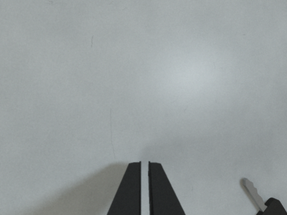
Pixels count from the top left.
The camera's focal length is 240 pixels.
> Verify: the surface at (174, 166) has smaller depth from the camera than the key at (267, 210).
Yes.
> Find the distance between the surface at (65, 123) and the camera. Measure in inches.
Roughly 4.6in from the viewpoint.
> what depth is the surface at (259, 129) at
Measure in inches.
Around 6.6in.
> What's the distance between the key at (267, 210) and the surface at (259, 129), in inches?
2.3in
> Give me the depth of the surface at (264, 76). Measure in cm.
It's roughly 17.0cm from the lens.
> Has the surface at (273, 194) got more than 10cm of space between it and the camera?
Yes.
